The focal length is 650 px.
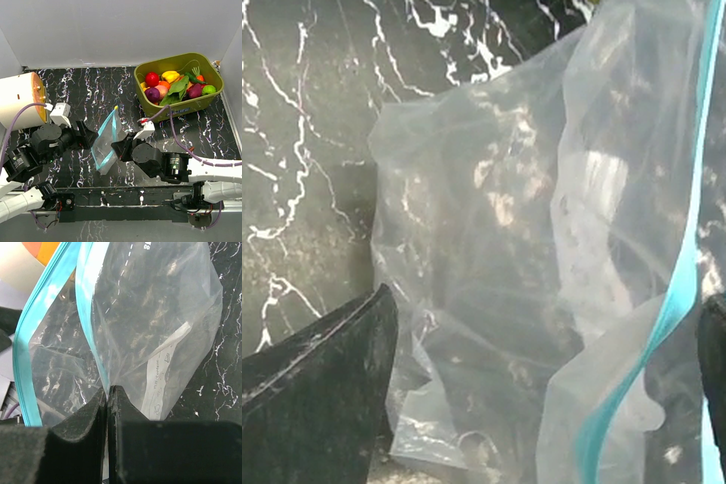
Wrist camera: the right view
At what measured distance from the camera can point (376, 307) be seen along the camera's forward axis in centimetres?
13.8

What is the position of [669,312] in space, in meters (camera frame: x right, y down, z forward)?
(0.048, 0.018, 0.163)

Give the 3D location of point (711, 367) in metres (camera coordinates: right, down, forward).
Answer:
(0.048, 0.026, 0.131)

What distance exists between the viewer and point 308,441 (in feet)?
0.331

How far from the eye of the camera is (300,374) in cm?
9.8

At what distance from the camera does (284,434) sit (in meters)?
0.093

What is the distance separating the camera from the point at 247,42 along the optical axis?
396mm

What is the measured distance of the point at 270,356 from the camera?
108mm

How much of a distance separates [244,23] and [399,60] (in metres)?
0.094

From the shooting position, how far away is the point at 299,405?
3.83 inches

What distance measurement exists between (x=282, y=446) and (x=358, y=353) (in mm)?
34

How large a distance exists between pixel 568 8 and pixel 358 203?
9.05 inches

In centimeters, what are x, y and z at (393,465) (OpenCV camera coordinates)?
(-5.1, 12.8, 37.9)

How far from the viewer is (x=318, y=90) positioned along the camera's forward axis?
0.406m

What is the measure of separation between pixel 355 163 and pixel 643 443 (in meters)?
0.276

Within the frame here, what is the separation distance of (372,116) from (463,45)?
3.45 inches

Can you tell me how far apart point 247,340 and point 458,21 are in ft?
0.823

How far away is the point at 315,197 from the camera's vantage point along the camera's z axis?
1.288ft
